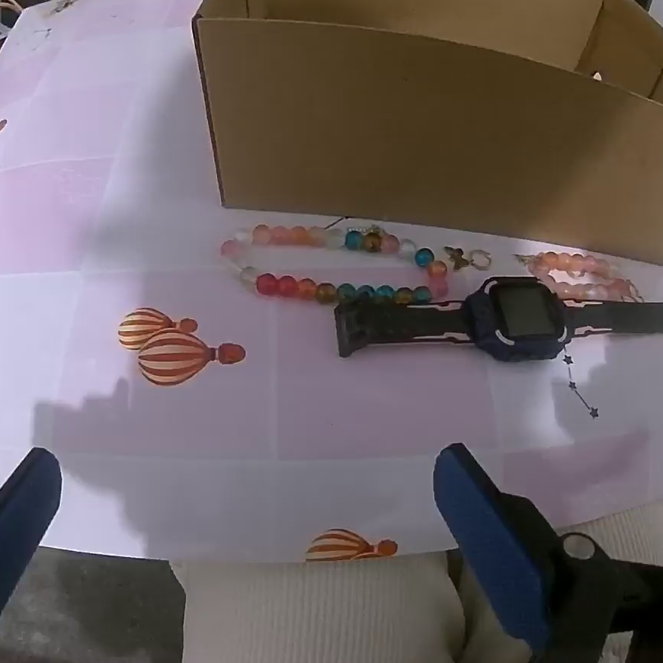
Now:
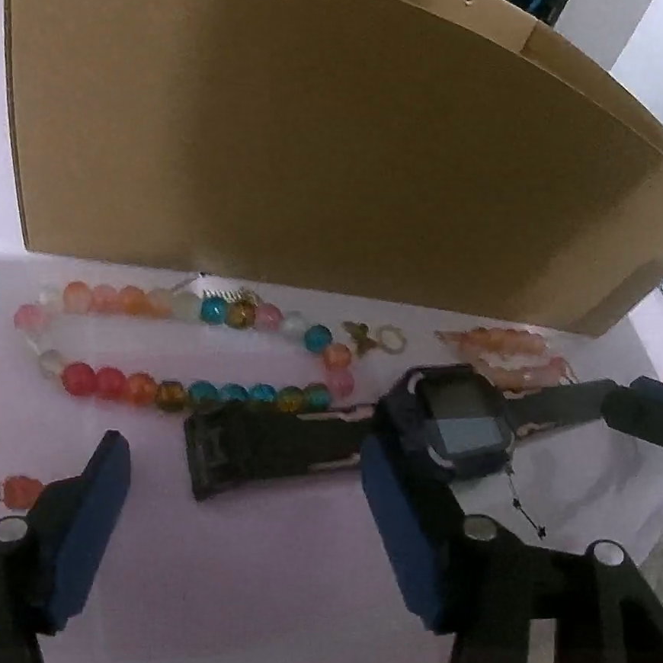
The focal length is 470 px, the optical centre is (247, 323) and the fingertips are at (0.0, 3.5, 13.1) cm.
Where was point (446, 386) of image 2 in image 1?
[514, 290]
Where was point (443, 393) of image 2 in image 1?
[510, 294]
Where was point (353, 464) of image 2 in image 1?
[444, 338]
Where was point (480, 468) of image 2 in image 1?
[537, 350]
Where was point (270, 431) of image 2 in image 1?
[388, 315]
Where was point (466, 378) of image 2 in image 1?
[531, 286]
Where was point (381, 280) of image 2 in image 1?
[475, 218]
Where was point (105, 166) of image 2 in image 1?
[274, 153]
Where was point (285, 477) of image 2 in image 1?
[398, 343]
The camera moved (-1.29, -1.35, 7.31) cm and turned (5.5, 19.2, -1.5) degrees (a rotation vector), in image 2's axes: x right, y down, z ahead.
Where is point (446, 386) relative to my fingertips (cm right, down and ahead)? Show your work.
Same point in image 1: (514, 290)
Lens distortion: too large to triangulate
Depth ≈ 14.4 cm
Right of the camera ≈ 6.6 cm
Down from the camera ≈ 2.1 cm
Offset = (right, down, depth) − fingertips = (6.6, 2.1, 14.4) − (0.0, 3.5, 13.1) = (6.6, -1.4, 1.3) cm
If I closed now, would that point be between the fingertips? no
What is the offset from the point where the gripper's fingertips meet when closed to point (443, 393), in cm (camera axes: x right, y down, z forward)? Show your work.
Same point in image 1: (510, 294)
Lens distortion: too large to triangulate
Depth ≈ 14.2 cm
Right of the camera ≈ 6.4 cm
Down from the camera ≈ 2.3 cm
Offset = (right, down, depth) − fingertips = (6.4, 2.3, 14.2) − (0.0, 3.5, 13.1) = (6.4, -1.2, 1.1) cm
If I closed now, would that point be between the fingertips? no
